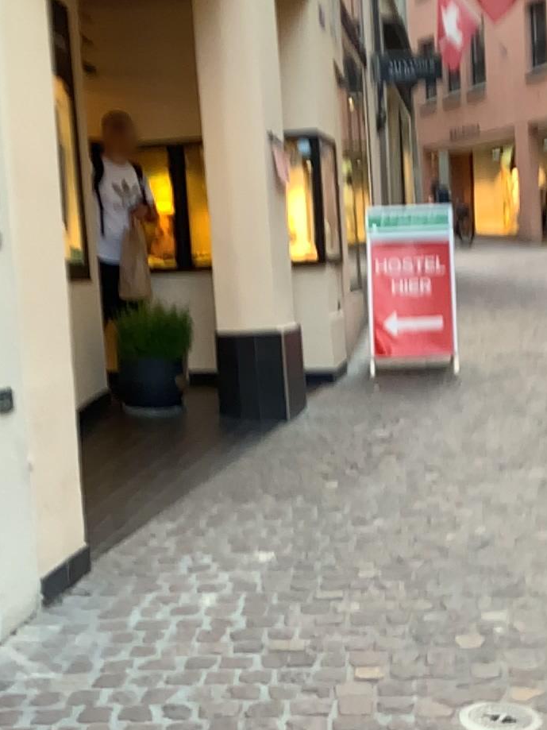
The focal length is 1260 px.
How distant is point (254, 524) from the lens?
489 centimetres

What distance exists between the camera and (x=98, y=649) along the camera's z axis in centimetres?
370

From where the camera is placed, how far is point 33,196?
415 centimetres

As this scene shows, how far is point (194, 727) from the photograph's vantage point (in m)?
3.11

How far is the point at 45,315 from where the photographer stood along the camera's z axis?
4195 millimetres

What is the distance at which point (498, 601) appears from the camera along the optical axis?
3908 millimetres

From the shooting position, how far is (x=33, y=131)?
4.14 metres

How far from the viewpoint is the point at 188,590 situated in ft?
13.8
